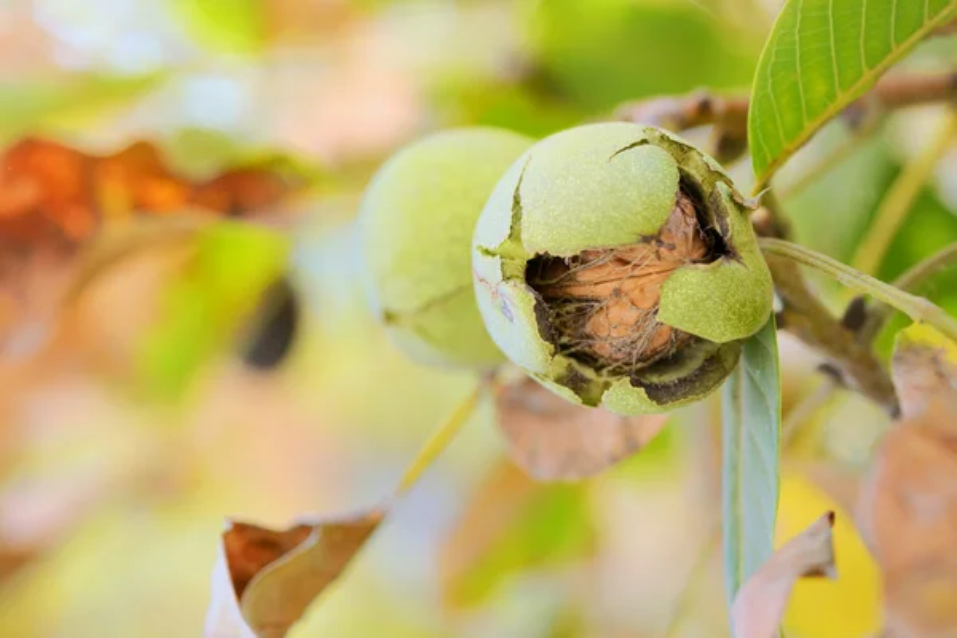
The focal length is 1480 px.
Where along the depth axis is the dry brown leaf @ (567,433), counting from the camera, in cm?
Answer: About 28.0 cm from the camera.
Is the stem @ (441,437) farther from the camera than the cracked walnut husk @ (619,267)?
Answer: Yes
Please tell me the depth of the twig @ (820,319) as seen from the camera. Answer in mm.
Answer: That's 239 mm.
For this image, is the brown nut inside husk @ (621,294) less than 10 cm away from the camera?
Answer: No
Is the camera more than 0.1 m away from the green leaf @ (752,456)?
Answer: Yes
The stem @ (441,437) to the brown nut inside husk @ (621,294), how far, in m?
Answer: 0.089 m or so.
